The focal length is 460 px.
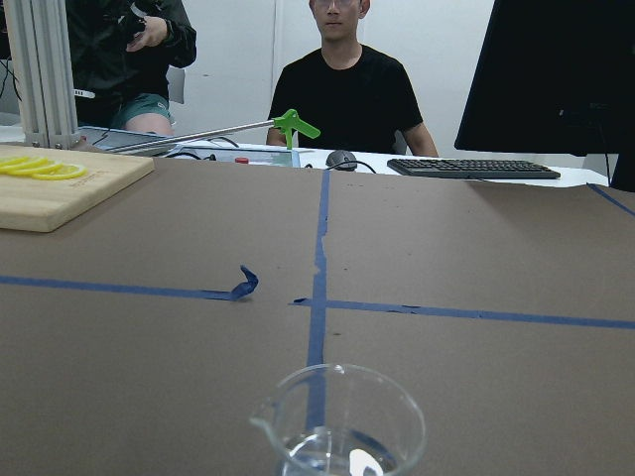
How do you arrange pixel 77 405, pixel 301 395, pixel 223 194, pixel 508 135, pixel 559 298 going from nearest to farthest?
pixel 301 395
pixel 77 405
pixel 559 298
pixel 223 194
pixel 508 135

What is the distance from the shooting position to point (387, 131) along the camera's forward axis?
1.644m

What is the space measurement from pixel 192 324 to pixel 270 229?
0.583 feet

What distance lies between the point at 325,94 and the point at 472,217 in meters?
1.184

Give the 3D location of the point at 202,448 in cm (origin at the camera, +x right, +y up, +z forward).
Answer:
(-5.1, -9.3, 20.1)

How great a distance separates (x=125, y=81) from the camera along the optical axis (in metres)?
1.588

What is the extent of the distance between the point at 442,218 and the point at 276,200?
0.192 meters

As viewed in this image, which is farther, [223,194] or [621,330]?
[223,194]

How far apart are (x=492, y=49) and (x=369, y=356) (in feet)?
1.911

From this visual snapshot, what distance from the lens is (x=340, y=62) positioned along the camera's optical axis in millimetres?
1593

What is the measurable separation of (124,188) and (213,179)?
112 millimetres

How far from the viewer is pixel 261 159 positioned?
105.5 centimetres

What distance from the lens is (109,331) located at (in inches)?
10.84

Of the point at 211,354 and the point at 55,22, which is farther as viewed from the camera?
the point at 55,22

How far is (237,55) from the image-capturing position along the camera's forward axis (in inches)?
96.21

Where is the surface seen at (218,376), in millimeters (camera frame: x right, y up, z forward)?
(-54, -75, 246)

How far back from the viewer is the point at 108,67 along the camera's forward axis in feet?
5.048

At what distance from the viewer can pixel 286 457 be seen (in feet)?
0.412

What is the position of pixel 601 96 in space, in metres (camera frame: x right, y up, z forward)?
(0.477, 0.236, 0.771)

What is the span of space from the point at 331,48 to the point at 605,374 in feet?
4.911

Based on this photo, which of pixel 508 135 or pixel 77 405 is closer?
pixel 77 405

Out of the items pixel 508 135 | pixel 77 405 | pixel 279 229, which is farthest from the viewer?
pixel 508 135

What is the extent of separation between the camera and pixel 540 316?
33.1cm
